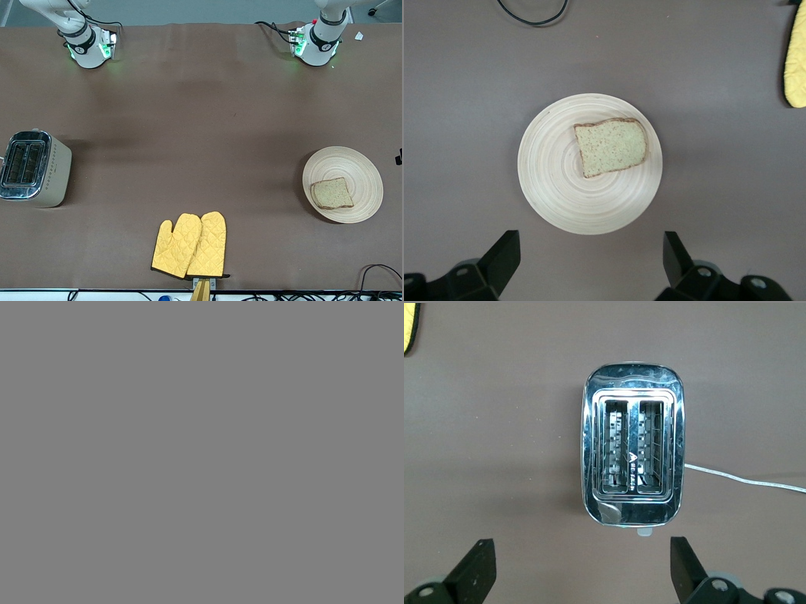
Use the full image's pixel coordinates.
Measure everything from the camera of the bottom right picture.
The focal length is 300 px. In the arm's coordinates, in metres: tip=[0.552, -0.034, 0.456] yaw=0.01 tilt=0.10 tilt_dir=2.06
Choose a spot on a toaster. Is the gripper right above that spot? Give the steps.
Toaster: at (633, 445)
Spot straight below the gripper: (603, 469)
Gap right in the image ≈ 0.046 m
Gap up in the image ≈ 0.037 m
Image right, in the arm's axes = (cos(yaw), sin(yaw)) = (cos(0.01), sin(0.01)) = (1.000, 0.010)
Image up, in the arm's axes = (-sin(yaw), cos(yaw)) = (-0.010, 1.000)
Move = gap right × image right + gap up × image up = 0.046 × (1.000, 0.010) + 0.037 × (-0.010, 1.000) = (0.046, 0.037) m
Target = tip + move = (0.552, -0.034) + (0.046, 0.037) = (0.598, 0.003) m
Length of the move = √(0.046² + 0.037²) = 0.059 m
Lined up (within 0.02 m)? 0.059 ≥ 0.02, so no
